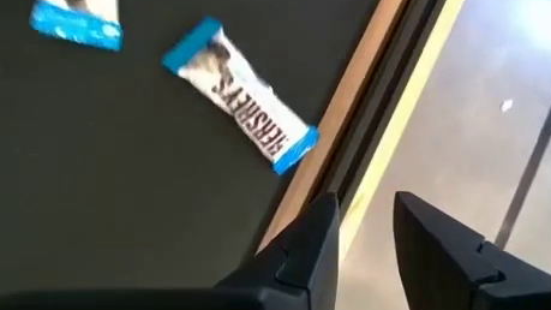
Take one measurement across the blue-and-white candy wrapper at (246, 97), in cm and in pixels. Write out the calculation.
Physical size: about 8.8 cm
Edges: (186, 37), (303, 155)
Size in pixels = sqrt((303 - 186)^2 + (155 - 37)^2) = 166 px
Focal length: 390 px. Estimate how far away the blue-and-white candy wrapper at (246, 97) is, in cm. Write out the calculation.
Distance = focal length * physical size / size in pixels = 390 * 8.8 / 166 = 20.7 cm
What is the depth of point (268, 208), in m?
0.233
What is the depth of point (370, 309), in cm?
135.1
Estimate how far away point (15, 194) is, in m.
0.176
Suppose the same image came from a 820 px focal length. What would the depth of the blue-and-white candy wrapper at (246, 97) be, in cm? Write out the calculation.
Distance = focal length * physical size / size in pixels = 820 * 8.8 / 166 = 43.5 cm
